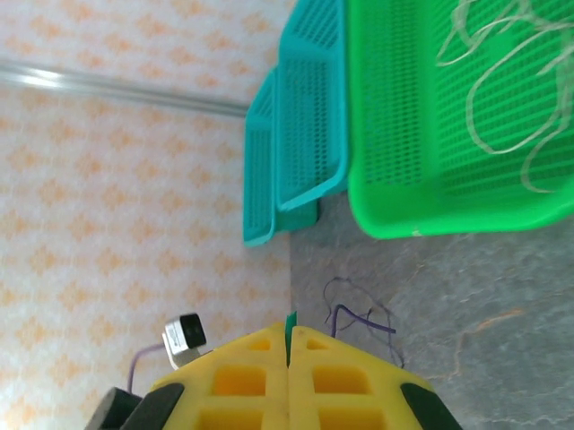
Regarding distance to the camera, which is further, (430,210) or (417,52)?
(417,52)

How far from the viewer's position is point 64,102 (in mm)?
785

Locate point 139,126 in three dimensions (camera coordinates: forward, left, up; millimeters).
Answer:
(835, 362, 204)

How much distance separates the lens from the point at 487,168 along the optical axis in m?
0.342

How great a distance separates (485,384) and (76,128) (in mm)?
882

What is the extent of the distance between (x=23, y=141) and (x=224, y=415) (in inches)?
35.45

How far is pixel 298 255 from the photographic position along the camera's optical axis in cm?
79.9

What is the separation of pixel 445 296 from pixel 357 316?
7.29 inches

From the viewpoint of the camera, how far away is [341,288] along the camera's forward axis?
1.998 feet

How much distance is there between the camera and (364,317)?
1.768 feet

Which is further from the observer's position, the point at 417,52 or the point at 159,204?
the point at 159,204

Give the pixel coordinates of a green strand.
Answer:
(290, 324)

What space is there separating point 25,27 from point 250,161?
0.510 metres

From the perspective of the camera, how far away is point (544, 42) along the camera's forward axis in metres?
0.296

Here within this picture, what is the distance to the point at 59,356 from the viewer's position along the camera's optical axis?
679mm

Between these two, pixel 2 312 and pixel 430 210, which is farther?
pixel 2 312

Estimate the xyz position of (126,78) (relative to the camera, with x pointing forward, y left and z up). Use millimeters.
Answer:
(805, 379, 310)

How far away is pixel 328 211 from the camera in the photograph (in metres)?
0.670
